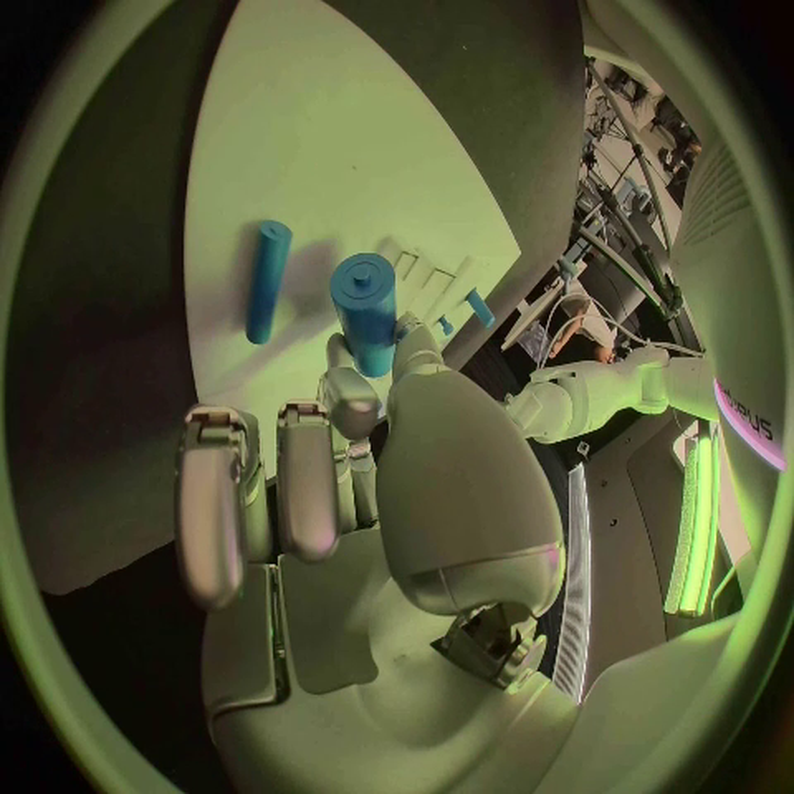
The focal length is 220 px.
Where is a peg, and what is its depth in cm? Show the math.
Position in the image: (265, 278)
Endpoints: (255, 343), (277, 221)
Span in pixels = sqrt((277 - 255)^2 + (343 - 221)^2) = 124 px
Actual span: about 4.9 cm
Distance from the camera = focal length * actual span / span in pixels = 220 * 4.9 / 124 = 8.7 cm
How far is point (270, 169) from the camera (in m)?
0.060
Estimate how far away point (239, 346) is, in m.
0.112
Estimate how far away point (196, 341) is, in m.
0.088
